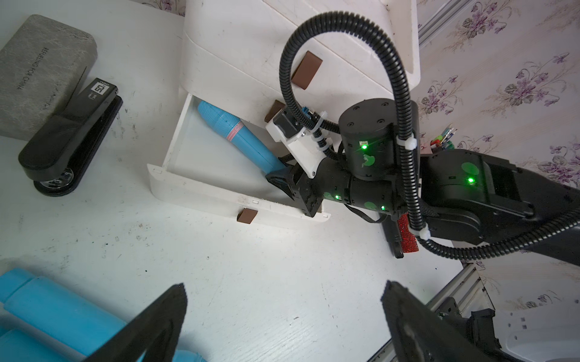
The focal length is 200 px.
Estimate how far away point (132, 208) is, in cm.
27.3
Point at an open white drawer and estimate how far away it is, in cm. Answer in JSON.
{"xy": [195, 191], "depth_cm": 25.8}
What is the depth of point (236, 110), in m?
0.29
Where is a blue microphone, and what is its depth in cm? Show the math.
Pixel: (238, 138)
Opposite edges: (233, 144), (247, 128)
Apparent size = √((247 − 233)² + (144 − 128)²) = 21 px
Physical size ≈ 3.3 cm
Depth = focal length × physical size / apparent size = 200 × 3.3 / 21 = 31.4 cm
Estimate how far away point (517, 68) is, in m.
0.56
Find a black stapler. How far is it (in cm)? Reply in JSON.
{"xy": [72, 138], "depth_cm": 22.5}
